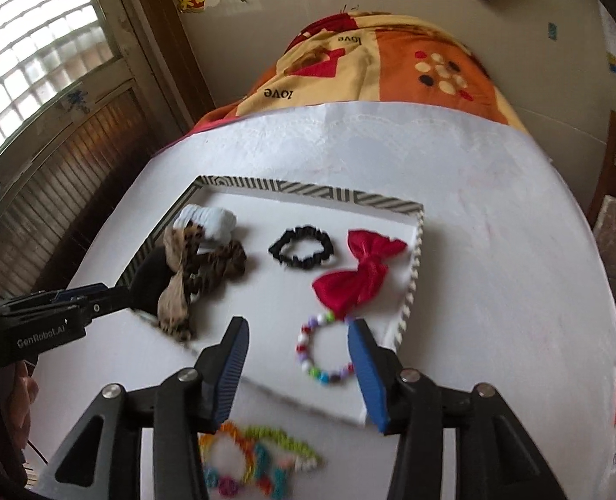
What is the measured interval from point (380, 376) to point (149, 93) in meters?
0.821

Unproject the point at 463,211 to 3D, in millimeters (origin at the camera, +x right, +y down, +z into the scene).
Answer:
(198, -49, 293)

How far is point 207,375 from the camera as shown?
75 mm

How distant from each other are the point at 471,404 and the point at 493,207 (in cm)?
31.3

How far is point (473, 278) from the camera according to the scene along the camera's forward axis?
242mm

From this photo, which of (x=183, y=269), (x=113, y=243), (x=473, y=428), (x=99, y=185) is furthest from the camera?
(x=99, y=185)

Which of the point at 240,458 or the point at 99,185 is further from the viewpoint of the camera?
the point at 99,185

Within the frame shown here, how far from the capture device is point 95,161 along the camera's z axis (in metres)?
0.458

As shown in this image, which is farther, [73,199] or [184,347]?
[73,199]

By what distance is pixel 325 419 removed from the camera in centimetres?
18.9

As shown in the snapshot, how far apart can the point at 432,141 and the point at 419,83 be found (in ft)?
0.443

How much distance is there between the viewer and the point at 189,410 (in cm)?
6.1

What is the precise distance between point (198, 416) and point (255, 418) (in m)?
0.170

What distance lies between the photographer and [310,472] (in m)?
0.161

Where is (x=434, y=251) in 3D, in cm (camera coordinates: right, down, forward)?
(14.0, 0.1, 27.1)

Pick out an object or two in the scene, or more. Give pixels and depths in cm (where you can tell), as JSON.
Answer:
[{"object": "orange patterned blanket", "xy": [373, 65], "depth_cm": 40.2}, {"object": "tan leopard ribbon bow", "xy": [178, 281], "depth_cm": 26.4}, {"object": "red bow", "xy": [360, 272], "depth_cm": 24.5}, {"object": "bead bracelet", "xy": [325, 350]}, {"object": "white tablecloth", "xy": [502, 264], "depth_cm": 24.2}, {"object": "striped-rim white tray", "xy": [414, 281], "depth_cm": 21.6}]

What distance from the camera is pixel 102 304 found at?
145 mm

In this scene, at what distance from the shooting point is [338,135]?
359mm
